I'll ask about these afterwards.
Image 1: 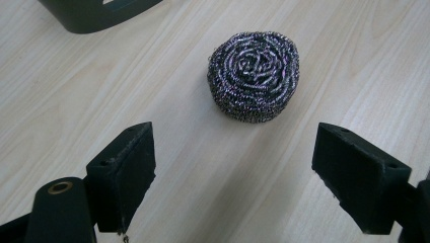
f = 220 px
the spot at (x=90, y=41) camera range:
7.7 in.
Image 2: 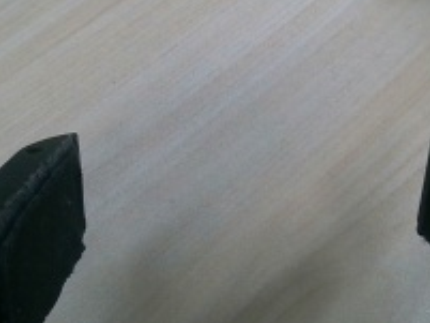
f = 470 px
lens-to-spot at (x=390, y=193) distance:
5.3 in.
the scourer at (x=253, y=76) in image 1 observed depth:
5.0 in.
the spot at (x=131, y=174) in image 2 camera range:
5.4 in.
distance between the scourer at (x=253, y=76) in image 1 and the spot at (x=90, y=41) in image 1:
6.2 in.
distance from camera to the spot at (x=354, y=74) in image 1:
6.5 in.
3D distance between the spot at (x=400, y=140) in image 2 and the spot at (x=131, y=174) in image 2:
3.2 in.
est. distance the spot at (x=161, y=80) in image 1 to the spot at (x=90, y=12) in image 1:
3.2 in.
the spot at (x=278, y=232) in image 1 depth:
5.5 in.
